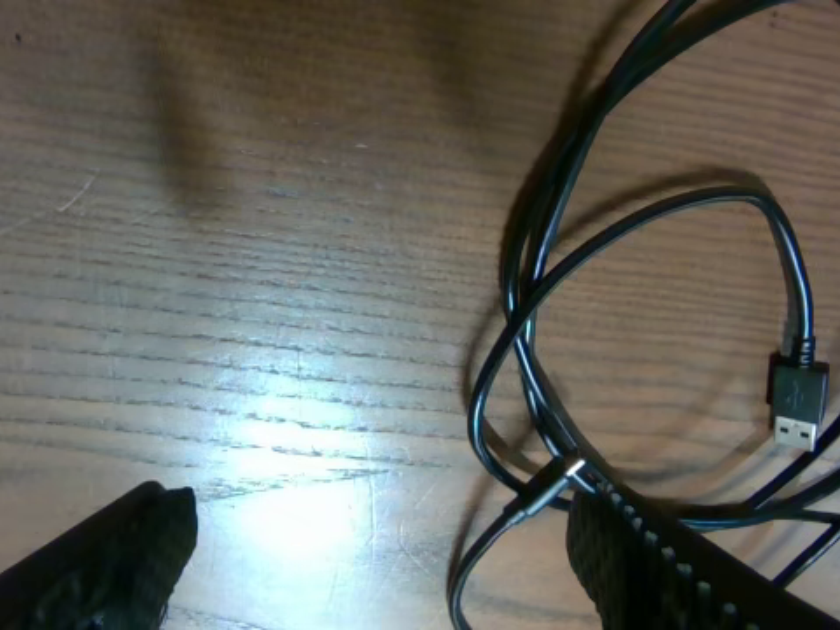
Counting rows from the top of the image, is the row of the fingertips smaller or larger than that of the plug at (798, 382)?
larger
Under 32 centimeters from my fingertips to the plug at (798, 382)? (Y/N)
Y
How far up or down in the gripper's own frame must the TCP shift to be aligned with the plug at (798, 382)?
3.2 centimeters down
